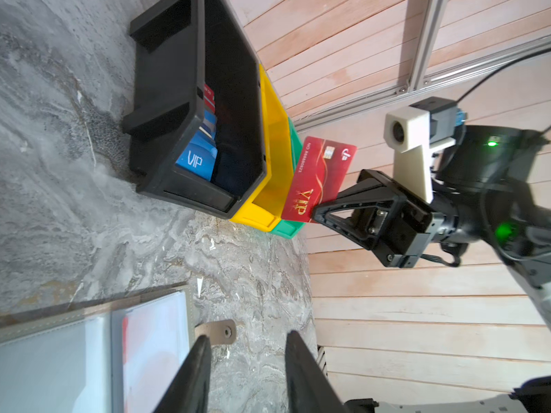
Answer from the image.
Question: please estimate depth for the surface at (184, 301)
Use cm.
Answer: 20

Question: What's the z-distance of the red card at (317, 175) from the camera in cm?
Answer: 24

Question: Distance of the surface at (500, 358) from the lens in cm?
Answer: 64

